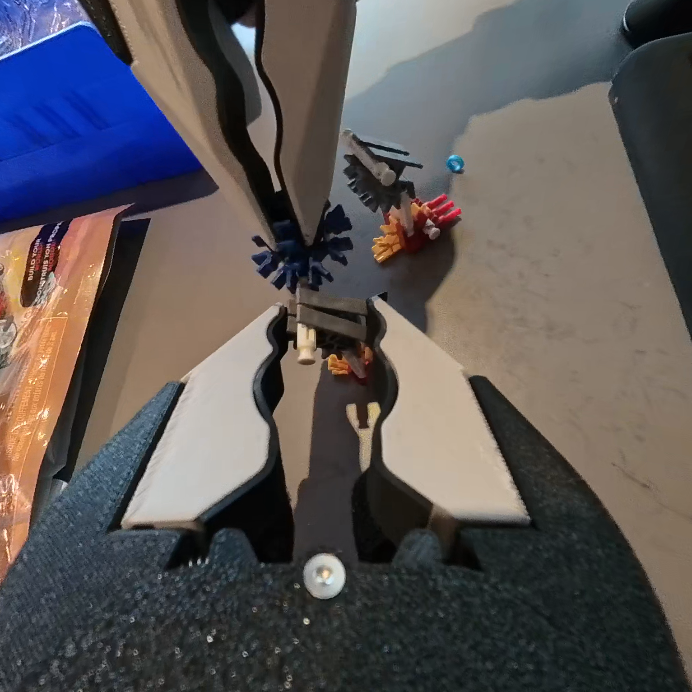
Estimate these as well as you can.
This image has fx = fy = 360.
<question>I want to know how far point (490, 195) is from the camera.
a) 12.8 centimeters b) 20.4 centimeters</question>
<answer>b) 20.4 centimeters</answer>
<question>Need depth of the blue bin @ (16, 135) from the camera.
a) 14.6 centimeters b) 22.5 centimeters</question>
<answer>b) 22.5 centimeters</answer>
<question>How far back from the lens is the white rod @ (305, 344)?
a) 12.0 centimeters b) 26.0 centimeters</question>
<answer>a) 12.0 centimeters</answer>
